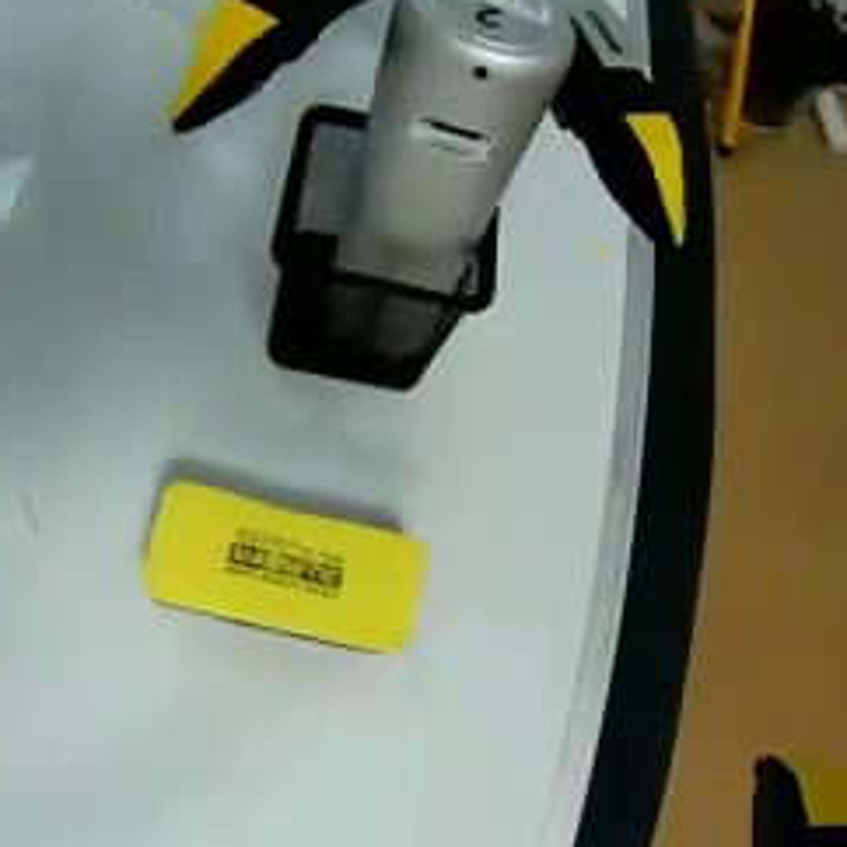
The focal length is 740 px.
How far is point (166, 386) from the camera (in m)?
0.328
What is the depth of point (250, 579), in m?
0.284
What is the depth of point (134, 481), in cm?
31.5
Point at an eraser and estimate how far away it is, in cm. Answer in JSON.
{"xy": [285, 561], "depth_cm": 28.7}
